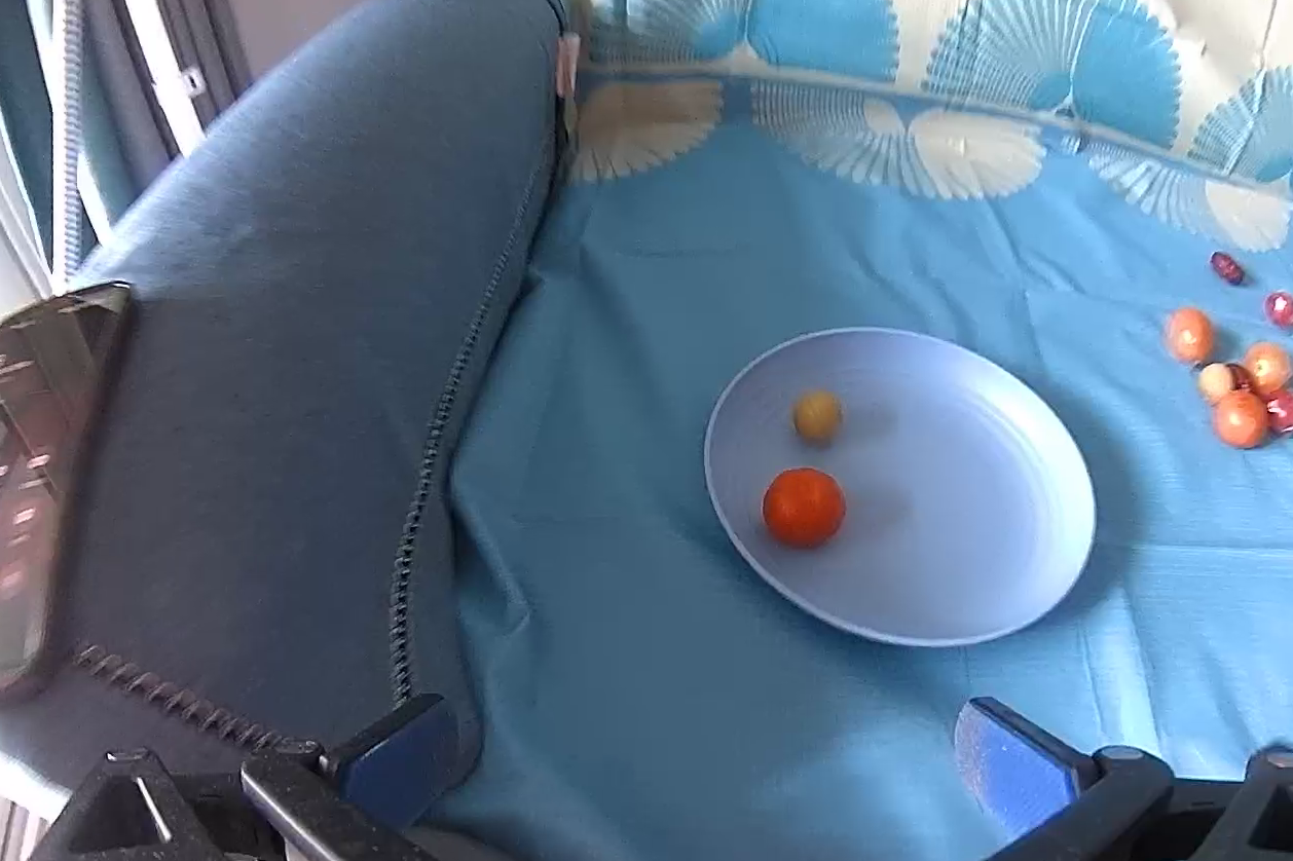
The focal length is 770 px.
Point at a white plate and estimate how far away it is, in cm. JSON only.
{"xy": [965, 534], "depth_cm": 36.0}
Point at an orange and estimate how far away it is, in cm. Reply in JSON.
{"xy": [805, 507], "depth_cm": 34.4}
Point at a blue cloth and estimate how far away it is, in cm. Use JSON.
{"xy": [691, 739], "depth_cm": 30.1}
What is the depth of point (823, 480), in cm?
34.9
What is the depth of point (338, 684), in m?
0.228
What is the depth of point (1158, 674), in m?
0.319
